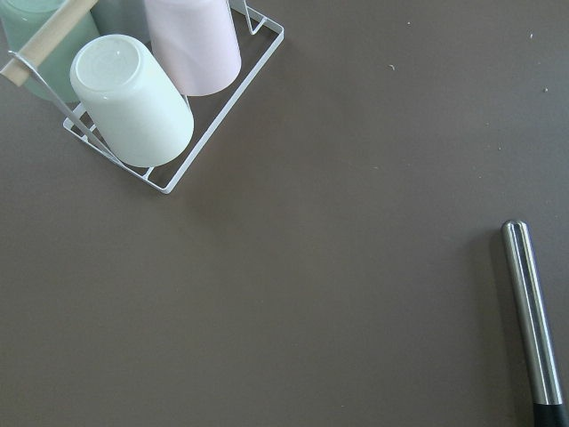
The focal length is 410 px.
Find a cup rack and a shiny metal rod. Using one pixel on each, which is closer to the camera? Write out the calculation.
Cup rack: pixel (163, 178), depth ≈ 43.2 cm
Shiny metal rod: pixel (546, 390), depth ≈ 37.5 cm
Compare the depths: 37.5 < 43.2
Closer to the camera: shiny metal rod
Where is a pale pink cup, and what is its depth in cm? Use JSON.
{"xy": [192, 31], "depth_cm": 31.2}
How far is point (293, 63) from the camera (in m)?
0.470
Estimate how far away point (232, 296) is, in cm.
40.5
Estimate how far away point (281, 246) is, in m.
0.418
